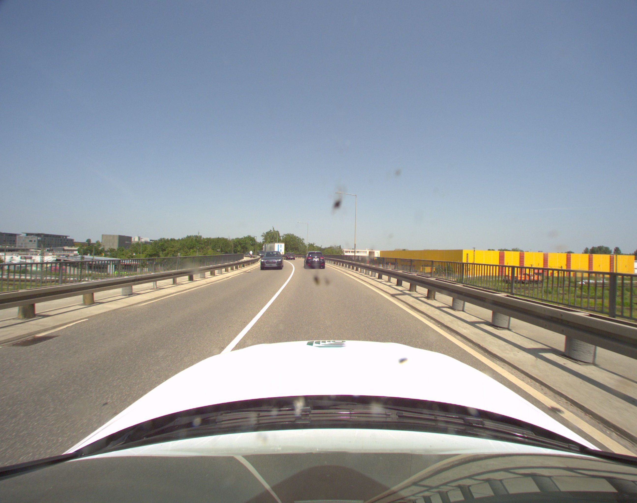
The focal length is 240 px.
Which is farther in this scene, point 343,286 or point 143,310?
point 343,286

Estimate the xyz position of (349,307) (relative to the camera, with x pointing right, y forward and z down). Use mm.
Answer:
(737, 6543, 1544)

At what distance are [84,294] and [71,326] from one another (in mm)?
1376

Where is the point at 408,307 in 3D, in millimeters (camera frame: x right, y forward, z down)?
(2267, 6335, 1517)

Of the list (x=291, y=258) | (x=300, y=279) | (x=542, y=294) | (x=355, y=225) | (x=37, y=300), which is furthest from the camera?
(x=291, y=258)

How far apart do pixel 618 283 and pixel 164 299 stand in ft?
38.2

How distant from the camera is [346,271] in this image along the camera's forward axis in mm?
18138

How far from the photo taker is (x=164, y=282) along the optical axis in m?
11.4

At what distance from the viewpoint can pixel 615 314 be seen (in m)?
4.84

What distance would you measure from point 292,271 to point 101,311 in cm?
1316

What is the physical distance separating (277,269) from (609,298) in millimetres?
19541

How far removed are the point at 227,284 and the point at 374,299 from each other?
7.68 m

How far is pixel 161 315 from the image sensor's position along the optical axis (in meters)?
5.90

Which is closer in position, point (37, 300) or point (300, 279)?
point (37, 300)

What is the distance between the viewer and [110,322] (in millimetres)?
5470

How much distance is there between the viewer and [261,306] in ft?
22.3

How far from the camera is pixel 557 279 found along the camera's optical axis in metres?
6.05

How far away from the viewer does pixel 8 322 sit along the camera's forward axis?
4.94m

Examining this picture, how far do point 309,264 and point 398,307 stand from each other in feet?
48.0

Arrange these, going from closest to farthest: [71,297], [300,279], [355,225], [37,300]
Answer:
[37,300] → [71,297] → [300,279] → [355,225]

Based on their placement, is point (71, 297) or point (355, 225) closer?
point (71, 297)

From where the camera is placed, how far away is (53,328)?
195 inches

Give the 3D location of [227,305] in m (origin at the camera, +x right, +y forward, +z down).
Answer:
(-2.86, 7.12, 1.62)
